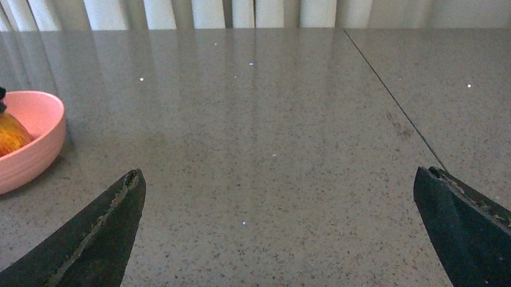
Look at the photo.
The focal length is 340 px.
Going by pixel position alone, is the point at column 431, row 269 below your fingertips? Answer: Yes.
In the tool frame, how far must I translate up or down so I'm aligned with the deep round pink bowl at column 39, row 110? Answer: For the arm to point straight at the deep round pink bowl at column 39, row 110, its up/down shift in the end effector's frame is 12.2 cm down.
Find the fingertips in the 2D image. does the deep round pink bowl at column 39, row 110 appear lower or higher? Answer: In the 2D image, the deep round pink bowl at column 39, row 110 appears higher than the fingertips.
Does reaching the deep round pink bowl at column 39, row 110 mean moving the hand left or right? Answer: For the deep round pink bowl at column 39, row 110, it's left.
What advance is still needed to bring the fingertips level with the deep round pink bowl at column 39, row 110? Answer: Roughly 23.5 cm.
